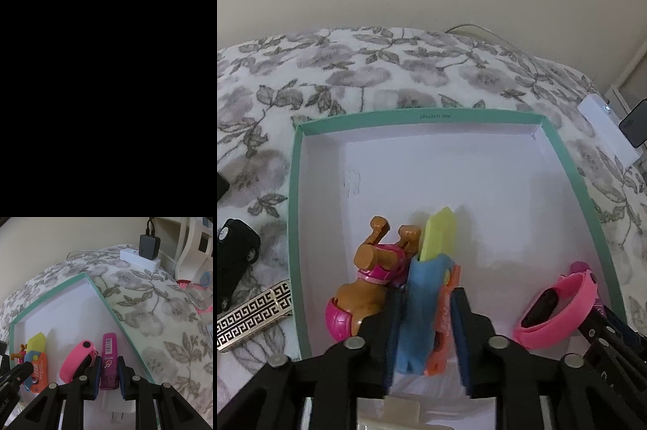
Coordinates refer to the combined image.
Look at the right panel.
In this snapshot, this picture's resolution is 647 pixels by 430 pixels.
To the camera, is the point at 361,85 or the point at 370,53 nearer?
the point at 361,85

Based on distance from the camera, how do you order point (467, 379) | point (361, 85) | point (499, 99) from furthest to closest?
1. point (499, 99)
2. point (361, 85)
3. point (467, 379)

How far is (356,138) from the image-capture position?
0.20 metres

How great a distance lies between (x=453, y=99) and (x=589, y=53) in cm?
37.1

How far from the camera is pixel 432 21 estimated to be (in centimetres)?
33.2

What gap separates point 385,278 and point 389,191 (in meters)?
0.08

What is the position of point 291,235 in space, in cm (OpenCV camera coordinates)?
(-8.5, 1.2, 13.7)

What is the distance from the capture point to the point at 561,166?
0.22 metres

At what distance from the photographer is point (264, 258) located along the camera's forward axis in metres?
0.15

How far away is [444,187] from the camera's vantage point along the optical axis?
199 millimetres

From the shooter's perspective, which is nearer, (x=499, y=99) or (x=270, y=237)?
(x=270, y=237)

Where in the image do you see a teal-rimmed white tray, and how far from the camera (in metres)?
(293, 215), 0.144 metres

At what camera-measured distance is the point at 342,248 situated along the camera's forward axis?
16.5 centimetres

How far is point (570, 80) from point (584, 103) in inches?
3.62

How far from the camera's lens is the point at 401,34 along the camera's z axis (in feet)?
1.00

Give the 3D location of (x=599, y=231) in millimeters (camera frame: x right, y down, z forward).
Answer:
(144, 12, 182)

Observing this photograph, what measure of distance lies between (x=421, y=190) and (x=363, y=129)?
0.237 ft

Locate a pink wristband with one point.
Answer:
(556,310)

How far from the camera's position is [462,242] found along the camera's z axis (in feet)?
0.60
